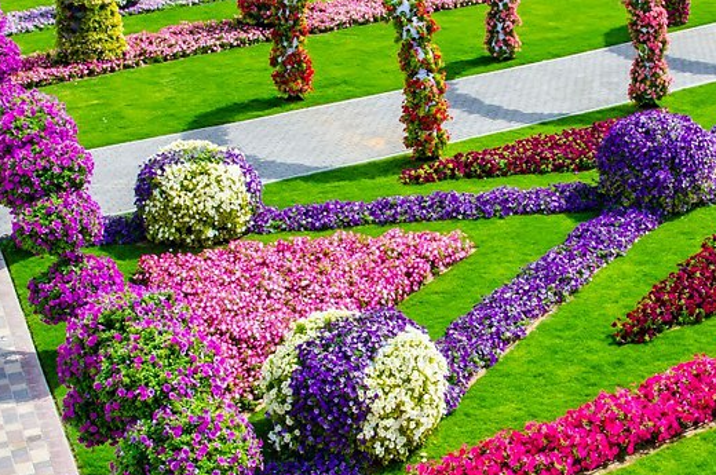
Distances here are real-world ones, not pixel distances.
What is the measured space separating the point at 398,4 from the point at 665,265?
5.90 m

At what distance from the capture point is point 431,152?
18400 mm

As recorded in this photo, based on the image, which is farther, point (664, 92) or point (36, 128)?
point (664, 92)

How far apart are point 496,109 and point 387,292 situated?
7.04m

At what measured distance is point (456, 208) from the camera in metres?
16.8

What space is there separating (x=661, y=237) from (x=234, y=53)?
477 inches

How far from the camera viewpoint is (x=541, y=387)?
12720mm

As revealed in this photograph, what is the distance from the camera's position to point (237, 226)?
16474 mm

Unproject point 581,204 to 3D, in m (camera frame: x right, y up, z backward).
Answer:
(3.11, 0.46, -16.83)

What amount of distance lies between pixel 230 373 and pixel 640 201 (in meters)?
6.28

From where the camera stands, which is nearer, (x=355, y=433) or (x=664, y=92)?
(x=355, y=433)

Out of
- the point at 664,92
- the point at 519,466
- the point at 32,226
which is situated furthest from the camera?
the point at 664,92

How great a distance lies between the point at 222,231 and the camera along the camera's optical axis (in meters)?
16.4

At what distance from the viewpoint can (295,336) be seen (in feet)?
41.4

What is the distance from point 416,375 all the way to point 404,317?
0.77 meters

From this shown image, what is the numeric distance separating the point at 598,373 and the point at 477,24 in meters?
14.7

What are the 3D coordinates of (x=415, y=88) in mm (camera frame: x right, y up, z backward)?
(857, 2199, -18159)

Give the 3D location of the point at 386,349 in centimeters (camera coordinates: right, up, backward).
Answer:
(28, -105, -1168)

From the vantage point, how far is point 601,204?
55.1ft

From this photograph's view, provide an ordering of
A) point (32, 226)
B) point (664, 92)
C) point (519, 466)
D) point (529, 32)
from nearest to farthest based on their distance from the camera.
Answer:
point (519, 466)
point (32, 226)
point (664, 92)
point (529, 32)

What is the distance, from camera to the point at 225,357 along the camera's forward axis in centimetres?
1350

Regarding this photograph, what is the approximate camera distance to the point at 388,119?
68.2 feet

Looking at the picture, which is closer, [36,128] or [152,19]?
[36,128]
